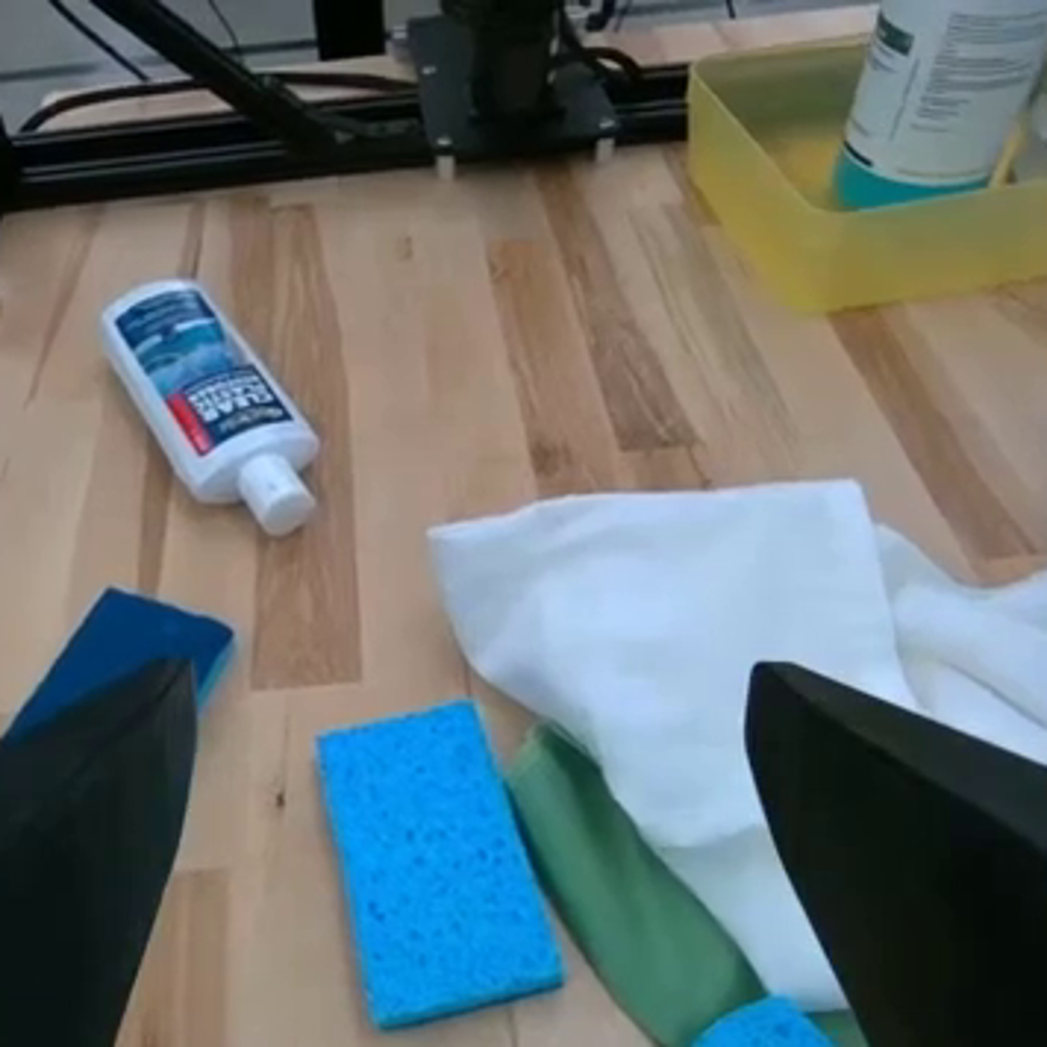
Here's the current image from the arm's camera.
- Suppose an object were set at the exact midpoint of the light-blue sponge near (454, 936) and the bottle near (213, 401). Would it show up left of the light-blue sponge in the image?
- Yes
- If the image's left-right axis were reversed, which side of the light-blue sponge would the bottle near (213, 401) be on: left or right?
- Right
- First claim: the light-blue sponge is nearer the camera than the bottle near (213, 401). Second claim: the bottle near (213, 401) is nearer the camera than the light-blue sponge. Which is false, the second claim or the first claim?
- The second claim
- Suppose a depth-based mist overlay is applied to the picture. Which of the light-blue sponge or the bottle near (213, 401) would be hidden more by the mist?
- The bottle
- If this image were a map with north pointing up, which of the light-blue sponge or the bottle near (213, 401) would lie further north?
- The bottle
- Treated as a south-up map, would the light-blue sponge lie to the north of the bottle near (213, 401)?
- Yes
